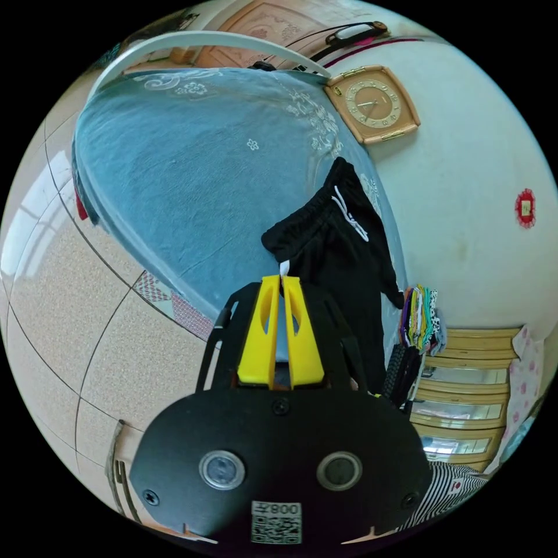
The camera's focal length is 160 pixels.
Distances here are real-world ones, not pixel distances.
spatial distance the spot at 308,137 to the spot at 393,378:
108.9 centimeters
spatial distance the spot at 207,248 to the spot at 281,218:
12.3 centimeters
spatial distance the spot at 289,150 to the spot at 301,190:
8.6 centimeters
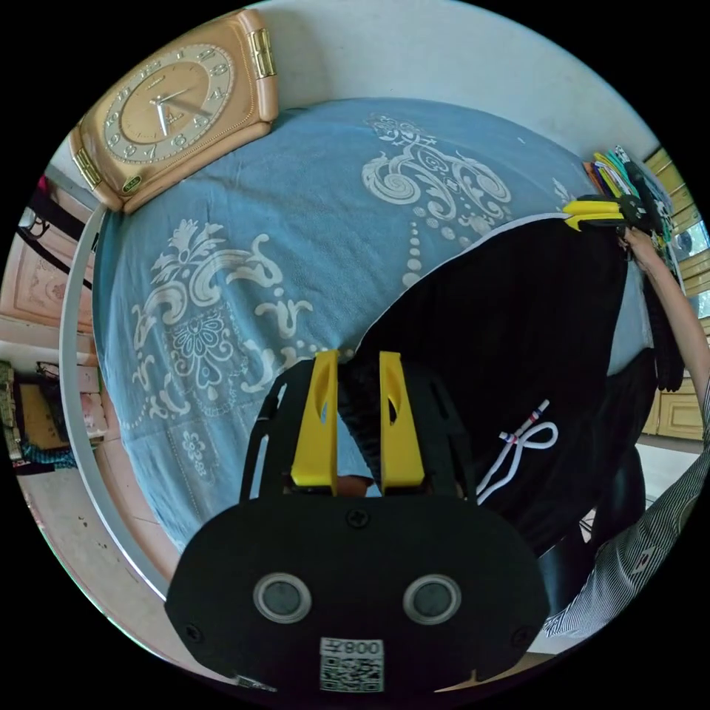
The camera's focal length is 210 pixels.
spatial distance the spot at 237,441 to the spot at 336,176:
32.1 centimeters
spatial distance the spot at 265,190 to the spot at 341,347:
22.3 centimeters
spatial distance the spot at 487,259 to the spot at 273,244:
22.2 centimeters
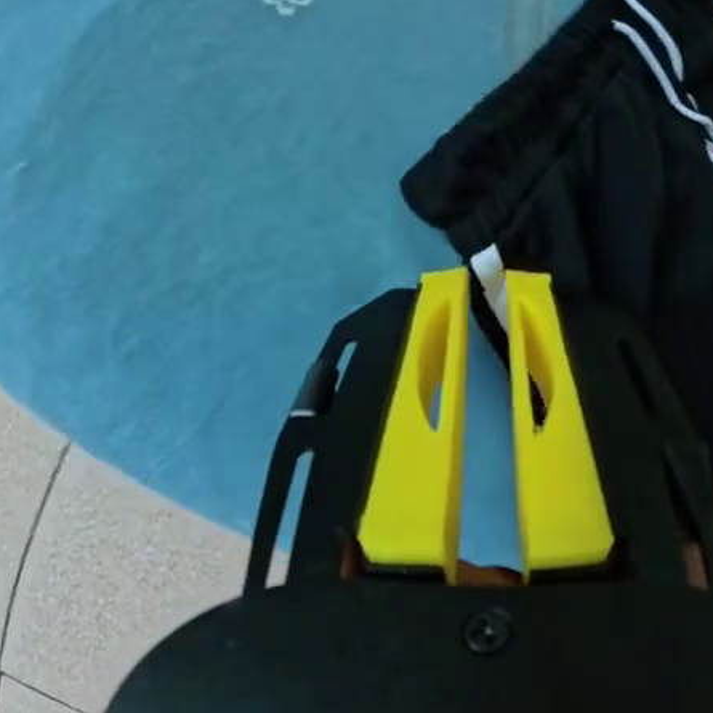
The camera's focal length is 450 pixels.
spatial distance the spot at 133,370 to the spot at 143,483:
4.6 centimeters
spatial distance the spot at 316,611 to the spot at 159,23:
19.8 centimeters
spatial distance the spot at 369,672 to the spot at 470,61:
24.1 centimeters
